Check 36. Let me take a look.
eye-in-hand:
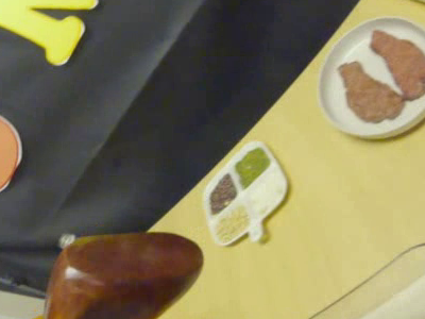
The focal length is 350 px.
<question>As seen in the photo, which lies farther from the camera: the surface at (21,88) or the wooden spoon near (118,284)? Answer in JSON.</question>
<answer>{"estimate": "surface at (21,88)"}</answer>
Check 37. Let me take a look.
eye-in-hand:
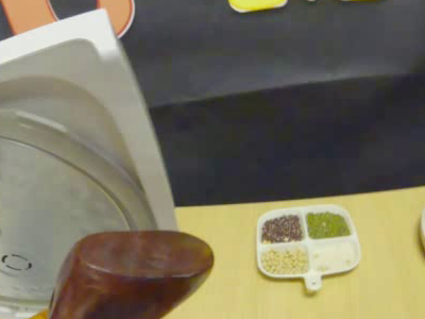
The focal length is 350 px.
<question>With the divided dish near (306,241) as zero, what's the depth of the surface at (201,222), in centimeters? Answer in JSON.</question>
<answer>{"estimate_cm": 10.6}</answer>
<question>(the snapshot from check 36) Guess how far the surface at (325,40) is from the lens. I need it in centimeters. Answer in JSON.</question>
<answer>{"estimate_cm": 68.7}</answer>
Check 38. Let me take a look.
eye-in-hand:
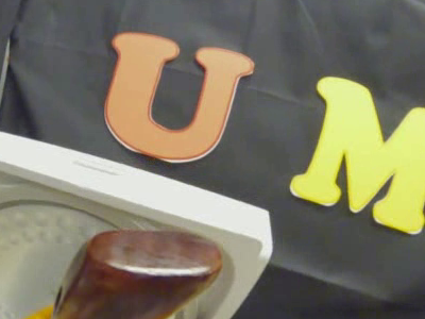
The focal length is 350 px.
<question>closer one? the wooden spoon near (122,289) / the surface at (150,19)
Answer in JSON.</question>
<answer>{"estimate": "wooden spoon near (122,289)"}</answer>
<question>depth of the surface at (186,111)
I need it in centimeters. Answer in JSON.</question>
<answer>{"estimate_cm": 75.3}</answer>
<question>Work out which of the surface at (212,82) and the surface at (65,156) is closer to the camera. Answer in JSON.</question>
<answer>{"estimate": "surface at (65,156)"}</answer>
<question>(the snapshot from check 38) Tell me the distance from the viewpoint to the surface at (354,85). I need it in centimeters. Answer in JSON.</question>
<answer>{"estimate_cm": 74.6}</answer>
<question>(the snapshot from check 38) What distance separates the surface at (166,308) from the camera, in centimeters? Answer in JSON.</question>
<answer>{"estimate_cm": 7.5}</answer>
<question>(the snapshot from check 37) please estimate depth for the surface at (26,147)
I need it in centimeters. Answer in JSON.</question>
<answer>{"estimate_cm": 13.8}</answer>
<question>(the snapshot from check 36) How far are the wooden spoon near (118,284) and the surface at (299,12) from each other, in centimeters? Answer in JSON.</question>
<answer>{"estimate_cm": 72.4}</answer>
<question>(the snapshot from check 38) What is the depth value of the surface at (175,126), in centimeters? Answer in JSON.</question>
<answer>{"estimate_cm": 75.5}</answer>
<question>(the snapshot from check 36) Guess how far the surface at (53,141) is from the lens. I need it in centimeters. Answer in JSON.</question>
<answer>{"estimate_cm": 70.8}</answer>
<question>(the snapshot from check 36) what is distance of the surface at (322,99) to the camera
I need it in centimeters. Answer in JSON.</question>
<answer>{"estimate_cm": 50.4}</answer>
